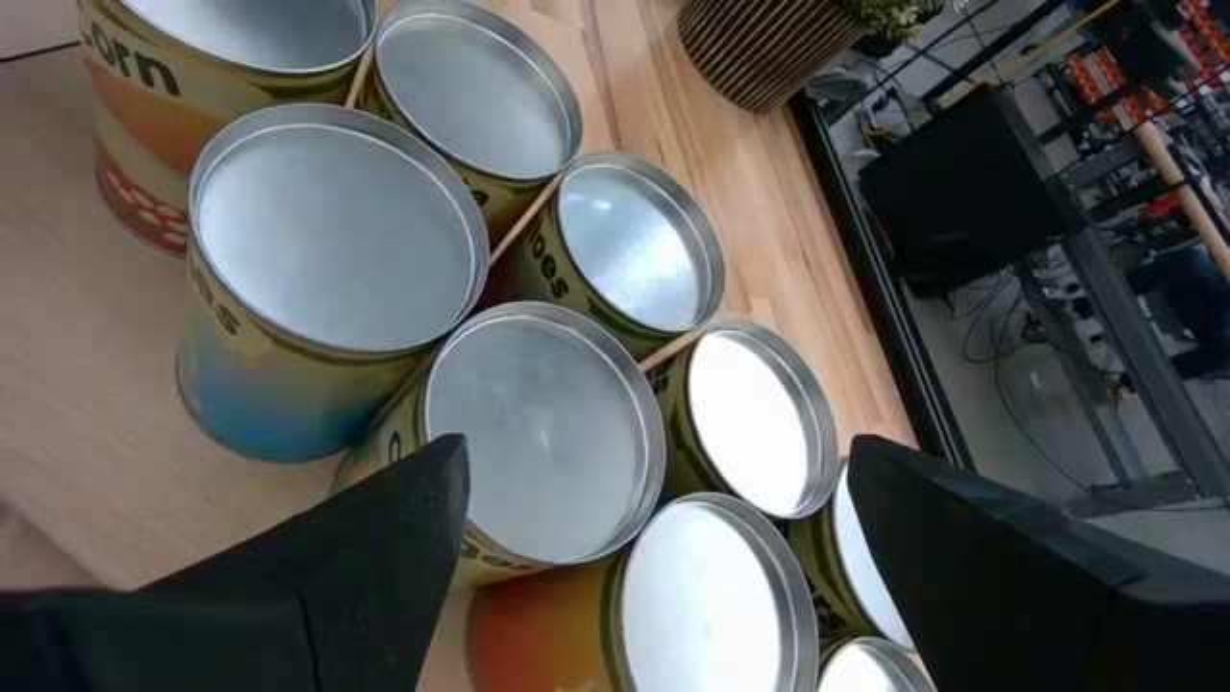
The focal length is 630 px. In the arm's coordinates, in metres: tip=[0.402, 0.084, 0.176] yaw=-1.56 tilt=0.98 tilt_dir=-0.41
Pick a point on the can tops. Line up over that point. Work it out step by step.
Can tops: pixel (539, 423)
Spot straight below the gripper: (541, 515)
Error right in the picture ≈ -0.002 m
Error up in the picture ≈ 0.023 m
Picture right, in the arm's axes = (cos(yaw), sin(yaw)) = (cos(-1.56), sin(-1.56)) = (0.011, -1.000)
Picture up, in the arm's axes = (-sin(yaw), cos(yaw)) = (1.000, 0.011)
Move = error right * picture right + error up * picture up = -0.002 * (0.011, -1.000) + 0.023 * (1.000, 0.011) = (0.023, 0.002) m
Target = tip + move = (0.402, 0.084) + (0.023, 0.002) = (0.425, 0.086) m
Distance to move = sqrt(0.023^2 + 0.002^2) = 0.023 m
Lined up already (within 0.02 m)? 0.023 >= 0.02, so no
